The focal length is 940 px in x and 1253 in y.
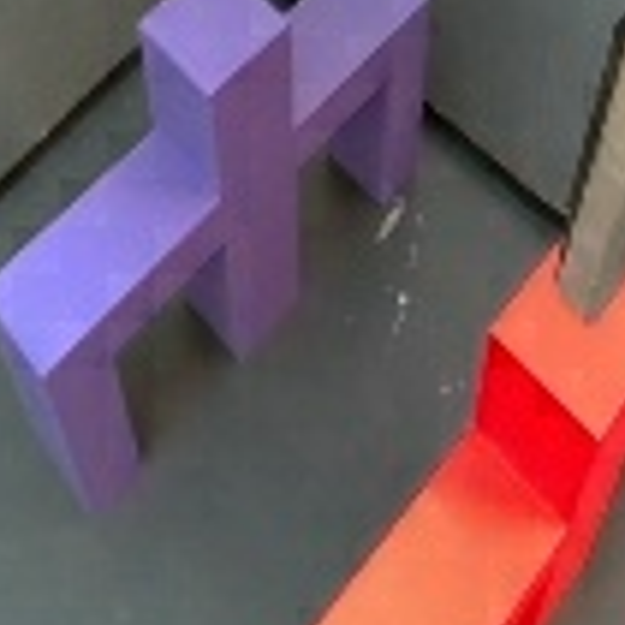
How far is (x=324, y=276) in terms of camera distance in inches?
13.47

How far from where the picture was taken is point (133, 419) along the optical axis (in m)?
0.32

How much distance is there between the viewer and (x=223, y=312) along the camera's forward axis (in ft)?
1.04

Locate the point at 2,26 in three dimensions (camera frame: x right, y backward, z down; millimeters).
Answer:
(-118, -353, -82)

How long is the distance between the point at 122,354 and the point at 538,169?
160 millimetres

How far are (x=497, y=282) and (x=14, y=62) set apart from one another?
7.61 inches

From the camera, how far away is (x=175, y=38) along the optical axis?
25.3 centimetres

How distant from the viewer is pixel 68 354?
0.827 feet

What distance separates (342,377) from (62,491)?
0.318ft

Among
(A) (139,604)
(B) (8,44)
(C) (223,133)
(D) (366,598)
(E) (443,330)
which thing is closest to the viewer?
(D) (366,598)

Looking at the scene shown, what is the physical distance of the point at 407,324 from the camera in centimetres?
33.2

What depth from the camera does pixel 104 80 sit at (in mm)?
386

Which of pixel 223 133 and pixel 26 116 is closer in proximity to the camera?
pixel 223 133

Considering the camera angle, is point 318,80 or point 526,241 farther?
point 526,241

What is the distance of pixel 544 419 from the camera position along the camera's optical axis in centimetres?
21.2

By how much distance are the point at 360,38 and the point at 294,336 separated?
82mm

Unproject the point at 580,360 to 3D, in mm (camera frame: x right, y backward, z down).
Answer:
(60, -207, 8)

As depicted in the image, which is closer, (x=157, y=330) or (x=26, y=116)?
(x=157, y=330)

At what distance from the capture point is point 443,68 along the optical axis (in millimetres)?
361

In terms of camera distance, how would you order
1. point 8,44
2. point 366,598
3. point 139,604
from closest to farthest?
point 366,598, point 139,604, point 8,44

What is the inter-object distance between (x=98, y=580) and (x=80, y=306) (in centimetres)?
7.4

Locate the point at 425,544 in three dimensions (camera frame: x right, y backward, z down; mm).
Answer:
(27, -226, 41)

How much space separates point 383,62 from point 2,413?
15.7cm
